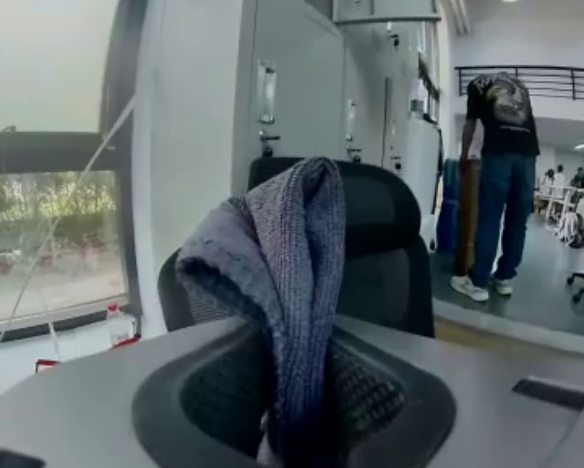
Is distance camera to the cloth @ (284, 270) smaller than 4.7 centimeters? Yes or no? no
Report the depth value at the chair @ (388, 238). The depth is 45.8 centimeters.
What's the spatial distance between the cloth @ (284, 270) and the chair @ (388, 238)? 41.5 centimeters or so.
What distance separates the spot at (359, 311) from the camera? About 47.5 centimeters.
